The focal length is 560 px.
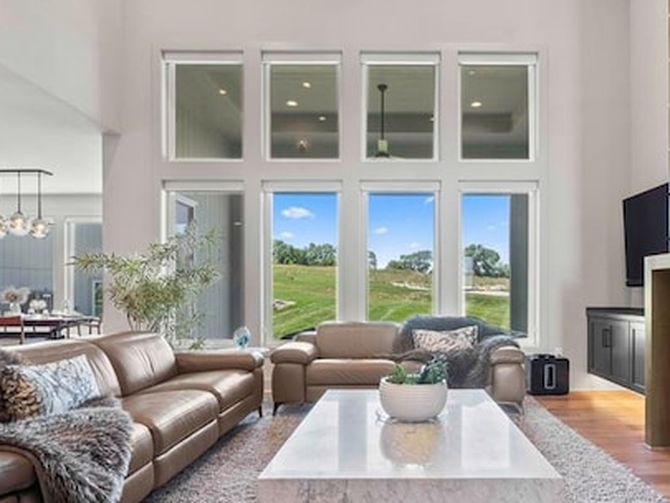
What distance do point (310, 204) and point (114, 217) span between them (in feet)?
6.80

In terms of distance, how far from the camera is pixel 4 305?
9.65 metres

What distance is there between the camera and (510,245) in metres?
6.05

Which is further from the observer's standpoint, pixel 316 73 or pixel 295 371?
pixel 316 73

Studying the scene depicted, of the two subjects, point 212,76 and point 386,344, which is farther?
point 212,76

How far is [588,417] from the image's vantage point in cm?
437

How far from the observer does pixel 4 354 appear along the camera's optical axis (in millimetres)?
2612

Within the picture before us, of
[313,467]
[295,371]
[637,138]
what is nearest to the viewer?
[313,467]

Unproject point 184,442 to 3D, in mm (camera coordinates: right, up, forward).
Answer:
(-792, -1026, 3089)

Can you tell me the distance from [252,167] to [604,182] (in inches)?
149

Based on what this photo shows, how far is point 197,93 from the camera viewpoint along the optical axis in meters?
6.57

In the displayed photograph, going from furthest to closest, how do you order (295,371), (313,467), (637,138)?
(637,138) > (295,371) > (313,467)

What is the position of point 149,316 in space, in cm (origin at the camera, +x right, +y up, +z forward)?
(-169, -61, 544)

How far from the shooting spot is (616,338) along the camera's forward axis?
4.87 m

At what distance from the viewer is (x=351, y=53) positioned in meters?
6.14

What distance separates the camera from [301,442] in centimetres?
249

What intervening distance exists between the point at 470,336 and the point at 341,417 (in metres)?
2.32

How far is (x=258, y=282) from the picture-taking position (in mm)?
6281

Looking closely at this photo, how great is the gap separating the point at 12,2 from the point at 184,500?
12.9 ft

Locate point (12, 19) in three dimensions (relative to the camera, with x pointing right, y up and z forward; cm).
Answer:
(-237, 172, 462)

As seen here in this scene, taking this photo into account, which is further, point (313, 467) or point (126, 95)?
point (126, 95)

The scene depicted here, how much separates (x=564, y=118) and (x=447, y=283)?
2.18 metres

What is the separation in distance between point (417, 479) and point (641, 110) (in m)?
5.09
